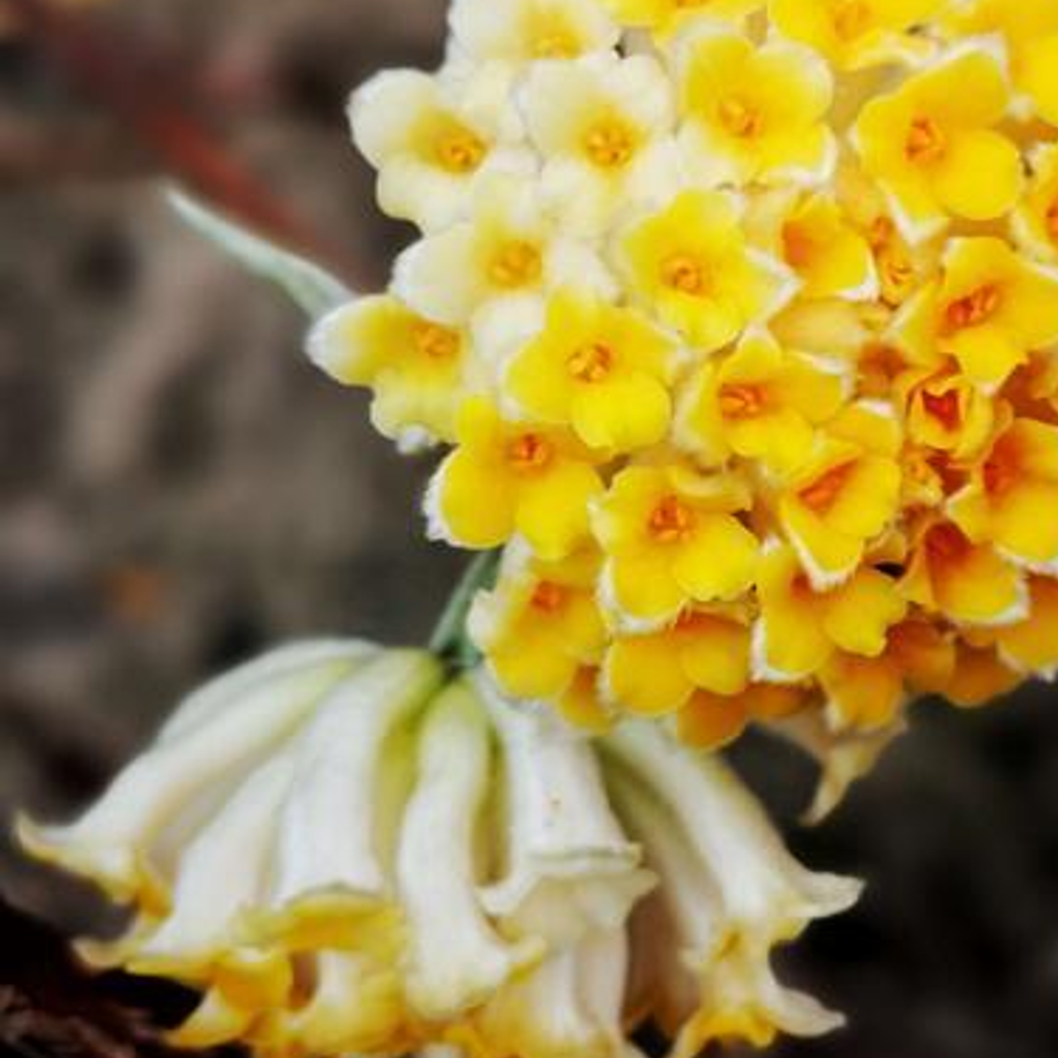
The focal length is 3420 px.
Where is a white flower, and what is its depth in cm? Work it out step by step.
Location: (438, 873)
Edge pixels: (21, 822), (850, 901)
Size in pixels = √((850 − 21)² + (901 − 822)²) = 833 px
True size ≈ 4.4 cm
Distance = focal length × true size / size in pixels = 3420 × 4.4 / 833 = 18.1 cm
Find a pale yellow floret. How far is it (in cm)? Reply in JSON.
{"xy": [943, 145], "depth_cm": 16.9}
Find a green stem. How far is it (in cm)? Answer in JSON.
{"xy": [458, 610], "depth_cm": 18.8}
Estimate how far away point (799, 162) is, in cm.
16.8
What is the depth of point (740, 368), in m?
0.17
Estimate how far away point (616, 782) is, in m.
0.18
